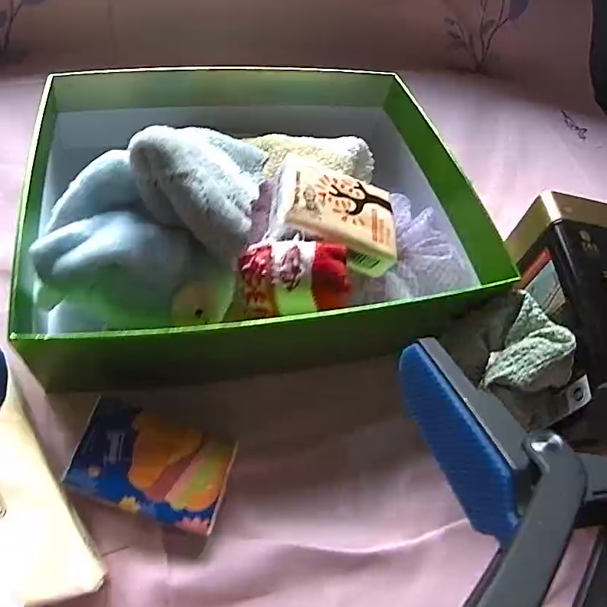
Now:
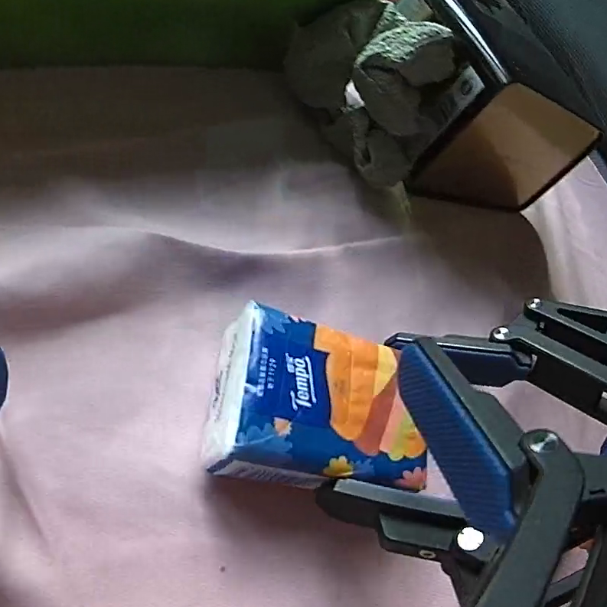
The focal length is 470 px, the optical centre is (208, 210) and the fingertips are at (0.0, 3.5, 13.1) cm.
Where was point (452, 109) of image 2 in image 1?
[565, 410]
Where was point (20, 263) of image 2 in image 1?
[204, 567]
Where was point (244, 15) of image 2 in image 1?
[396, 334]
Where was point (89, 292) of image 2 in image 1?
[253, 585]
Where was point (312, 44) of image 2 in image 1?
[453, 350]
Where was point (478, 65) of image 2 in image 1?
[590, 376]
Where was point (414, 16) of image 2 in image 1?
[548, 304]
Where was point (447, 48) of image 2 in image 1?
[568, 360]
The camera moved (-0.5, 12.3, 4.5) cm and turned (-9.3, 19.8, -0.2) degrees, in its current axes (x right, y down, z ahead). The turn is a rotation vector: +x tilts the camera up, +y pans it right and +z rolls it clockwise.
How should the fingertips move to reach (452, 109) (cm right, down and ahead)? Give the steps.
Same point in image 1: (565, 410)
Lens distortion: too large to triangulate
Depth ≈ 20.8 cm
Right of the camera ≈ 12.2 cm
Down from the camera ≈ -5.1 cm
From the fingertips = (right, down, depth) - fingertips = (12.2, -5.1, 20.8) - (0.0, 3.5, 13.1) = (12.2, -8.6, 7.7) cm
Would the fingertips close on that exact spot? no
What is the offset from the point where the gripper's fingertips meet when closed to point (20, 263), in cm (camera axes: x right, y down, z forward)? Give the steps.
Same point in image 1: (204, 567)
Lens distortion: too large to triangulate
Depth ≈ 14.6 cm
Right of the camera ≈ -6.2 cm
Down from the camera ≈ 1.8 cm
From the fingertips = (right, down, depth) - fingertips = (-6.2, 1.8, 14.6) - (0.0, 3.5, 13.1) = (-6.2, -1.7, 1.5) cm
Would the fingertips close on that exact spot? no
